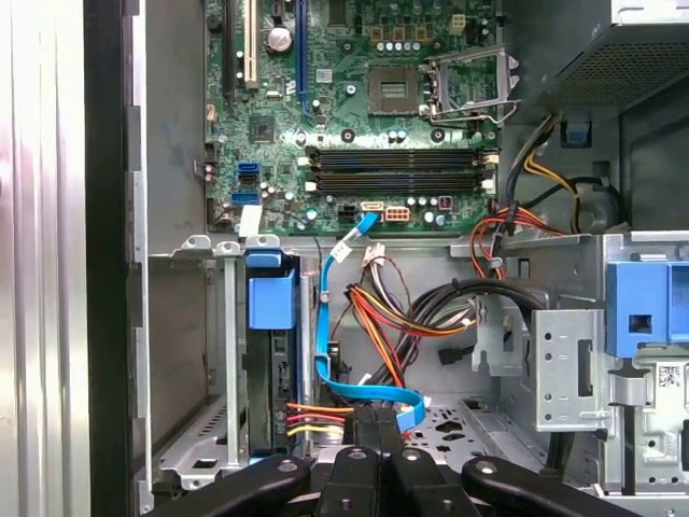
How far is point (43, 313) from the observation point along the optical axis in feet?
1.241

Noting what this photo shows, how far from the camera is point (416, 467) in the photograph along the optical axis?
106 millimetres

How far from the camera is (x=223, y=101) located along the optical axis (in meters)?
0.359

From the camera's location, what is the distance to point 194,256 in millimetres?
256

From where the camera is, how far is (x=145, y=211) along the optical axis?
20.9 centimetres

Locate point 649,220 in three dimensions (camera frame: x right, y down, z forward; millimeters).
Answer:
(239, -34, 331)

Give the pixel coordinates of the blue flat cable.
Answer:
(371,392)

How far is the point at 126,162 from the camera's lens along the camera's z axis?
8.11 inches

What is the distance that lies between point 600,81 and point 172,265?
12.48 inches

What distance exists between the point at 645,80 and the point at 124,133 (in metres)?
0.324

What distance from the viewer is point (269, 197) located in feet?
1.175

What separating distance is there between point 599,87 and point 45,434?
53.0 centimetres

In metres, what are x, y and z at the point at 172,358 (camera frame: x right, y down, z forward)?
(-0.119, 0.065, 0.294)

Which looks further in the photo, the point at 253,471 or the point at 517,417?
the point at 517,417

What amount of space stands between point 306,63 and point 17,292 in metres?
0.327

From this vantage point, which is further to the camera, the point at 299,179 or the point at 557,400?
the point at 299,179

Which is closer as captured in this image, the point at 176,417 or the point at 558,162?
the point at 176,417

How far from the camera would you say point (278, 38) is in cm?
35.3
